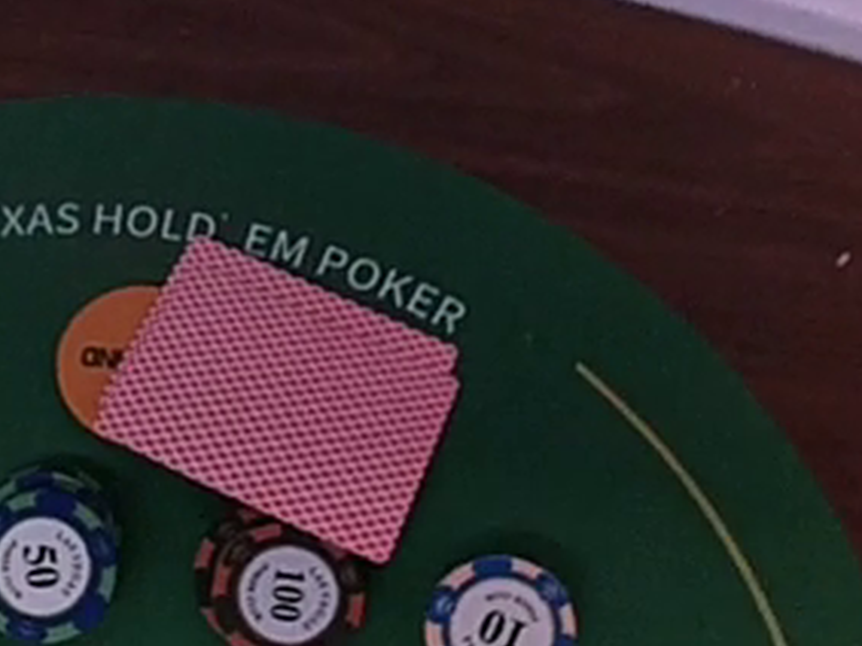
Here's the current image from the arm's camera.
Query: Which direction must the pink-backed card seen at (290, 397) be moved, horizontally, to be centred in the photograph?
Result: Right
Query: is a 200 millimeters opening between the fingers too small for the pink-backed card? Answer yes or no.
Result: No
